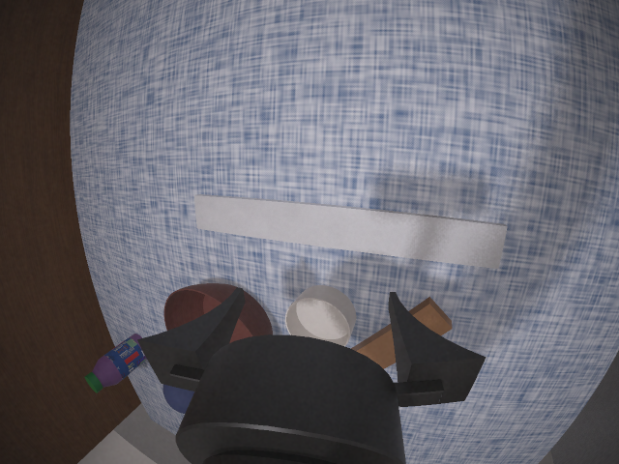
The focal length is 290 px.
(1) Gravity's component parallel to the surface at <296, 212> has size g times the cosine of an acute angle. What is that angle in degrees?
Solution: 90
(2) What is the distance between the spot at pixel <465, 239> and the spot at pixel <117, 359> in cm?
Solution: 46.9
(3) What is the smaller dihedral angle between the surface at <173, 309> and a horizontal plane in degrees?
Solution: 76
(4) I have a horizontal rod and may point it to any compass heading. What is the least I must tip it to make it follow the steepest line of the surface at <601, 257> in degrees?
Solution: 0
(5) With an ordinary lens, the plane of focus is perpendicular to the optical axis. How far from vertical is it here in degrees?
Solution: 63
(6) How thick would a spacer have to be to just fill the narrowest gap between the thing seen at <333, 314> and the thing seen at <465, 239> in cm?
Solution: 3.7
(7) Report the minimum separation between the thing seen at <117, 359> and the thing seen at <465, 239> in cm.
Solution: 26.8
